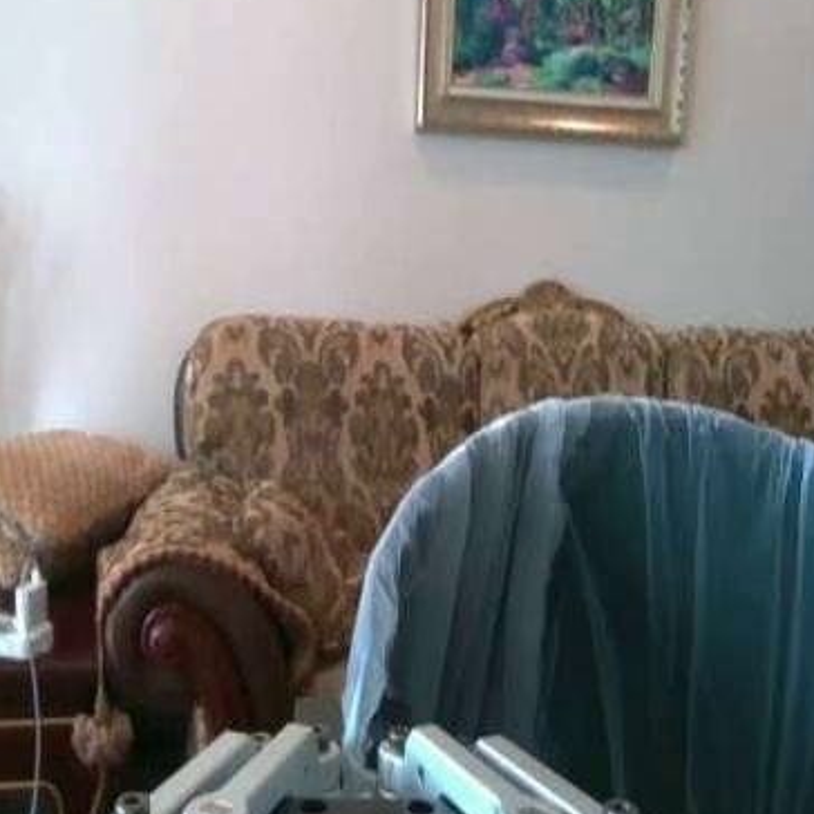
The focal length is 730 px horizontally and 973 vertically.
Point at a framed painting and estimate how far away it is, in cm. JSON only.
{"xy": [555, 30], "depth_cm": 208.2}
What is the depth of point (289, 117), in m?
2.027
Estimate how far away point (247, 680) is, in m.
1.247
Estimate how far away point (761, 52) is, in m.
2.161
